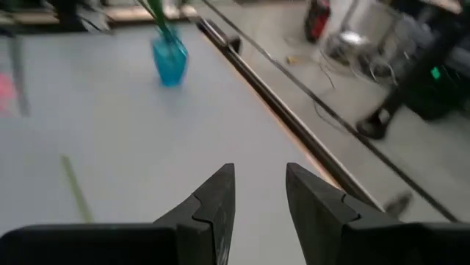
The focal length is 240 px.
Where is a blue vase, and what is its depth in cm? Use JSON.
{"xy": [169, 48], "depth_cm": 52.1}
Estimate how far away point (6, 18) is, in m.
0.624
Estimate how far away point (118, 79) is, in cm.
56.1
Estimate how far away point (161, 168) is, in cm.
41.8
